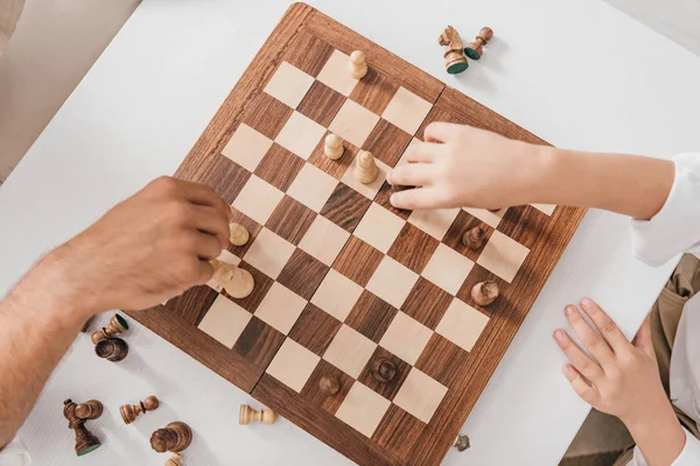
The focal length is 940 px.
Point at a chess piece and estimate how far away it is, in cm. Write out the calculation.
Pixel: (79, 423)
Opposite edges: (81, 403), (86, 453)
Size in the image = sqrt((86 - 81)**2 + (453 - 403)**2) = 50 px
Real size ~ 4.5 cm
Distance = focal length * real size / size in the image = 940 * 4.5 / 50 = 84.6 cm
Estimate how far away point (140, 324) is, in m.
0.859
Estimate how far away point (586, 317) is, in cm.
86.3
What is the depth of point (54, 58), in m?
0.955
